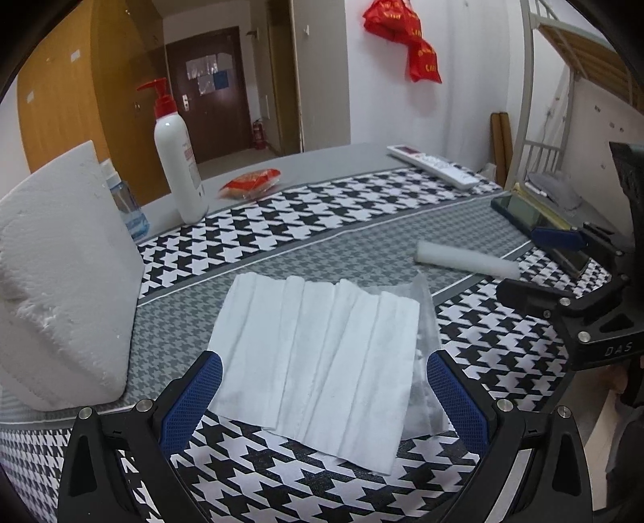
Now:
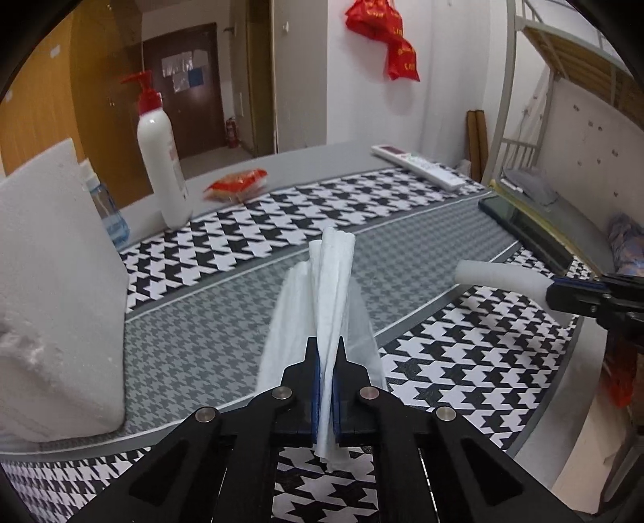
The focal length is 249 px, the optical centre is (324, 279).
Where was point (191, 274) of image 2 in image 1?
[201, 265]
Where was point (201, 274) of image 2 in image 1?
[210, 265]
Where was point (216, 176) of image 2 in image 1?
[233, 176]
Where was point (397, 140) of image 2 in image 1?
[419, 141]
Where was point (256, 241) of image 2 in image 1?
[263, 235]
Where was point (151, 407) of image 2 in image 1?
[150, 382]
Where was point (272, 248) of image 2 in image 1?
[277, 242]
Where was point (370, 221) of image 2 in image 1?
[376, 217]
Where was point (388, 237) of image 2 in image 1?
[392, 233]
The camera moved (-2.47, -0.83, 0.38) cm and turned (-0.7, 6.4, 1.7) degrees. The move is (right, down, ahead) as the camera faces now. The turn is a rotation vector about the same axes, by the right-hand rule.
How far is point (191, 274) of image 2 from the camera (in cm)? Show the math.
In image 1: (201, 265)
Lens distortion: too large to triangulate
Estimated depth ≈ 20.6 cm
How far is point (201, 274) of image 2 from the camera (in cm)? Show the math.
In image 1: (210, 265)
Lens distortion: too large to triangulate
Estimated depth ≈ 20.6 cm
